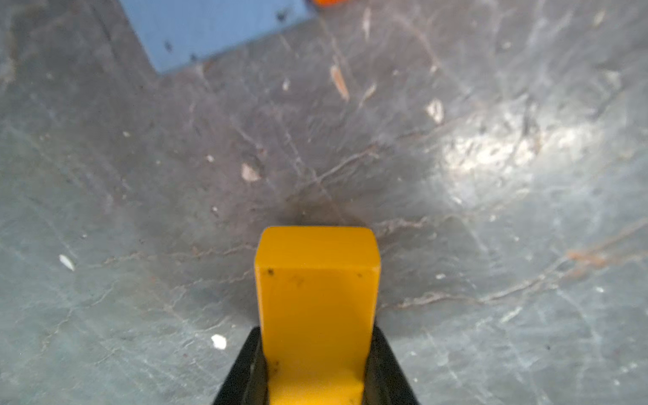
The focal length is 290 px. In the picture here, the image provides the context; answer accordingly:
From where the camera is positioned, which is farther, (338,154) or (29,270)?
(29,270)

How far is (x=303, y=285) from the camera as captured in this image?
7.0cm

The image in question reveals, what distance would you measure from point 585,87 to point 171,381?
172 millimetres

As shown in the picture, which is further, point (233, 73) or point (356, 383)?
point (356, 383)

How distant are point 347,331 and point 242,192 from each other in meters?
0.04

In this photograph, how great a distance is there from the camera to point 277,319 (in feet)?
0.25

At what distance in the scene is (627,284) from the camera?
8.0 centimetres

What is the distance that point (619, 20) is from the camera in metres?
0.05

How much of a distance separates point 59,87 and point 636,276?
0.15 m

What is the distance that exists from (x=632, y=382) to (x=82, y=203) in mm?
182

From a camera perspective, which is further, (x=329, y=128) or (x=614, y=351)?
(x=614, y=351)

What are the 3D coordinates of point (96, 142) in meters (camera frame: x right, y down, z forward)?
(-0.061, -0.015, 0.073)

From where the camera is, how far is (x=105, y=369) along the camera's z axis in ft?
0.43

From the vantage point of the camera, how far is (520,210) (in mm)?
72

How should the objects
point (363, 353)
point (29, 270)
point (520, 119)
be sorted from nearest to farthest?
point (520, 119) → point (363, 353) → point (29, 270)

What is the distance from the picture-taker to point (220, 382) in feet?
0.42

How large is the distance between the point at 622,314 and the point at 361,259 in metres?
0.08

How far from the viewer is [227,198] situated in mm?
78

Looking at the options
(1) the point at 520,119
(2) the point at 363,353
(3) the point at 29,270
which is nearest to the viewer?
(1) the point at 520,119

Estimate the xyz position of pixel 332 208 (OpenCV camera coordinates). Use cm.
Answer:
(0.2, 0.1, 7.7)

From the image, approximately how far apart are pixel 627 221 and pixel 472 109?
48 mm

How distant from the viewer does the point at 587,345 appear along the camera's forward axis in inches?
3.67

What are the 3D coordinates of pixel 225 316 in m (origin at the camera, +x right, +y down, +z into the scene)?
(-0.035, 0.038, 0.104)
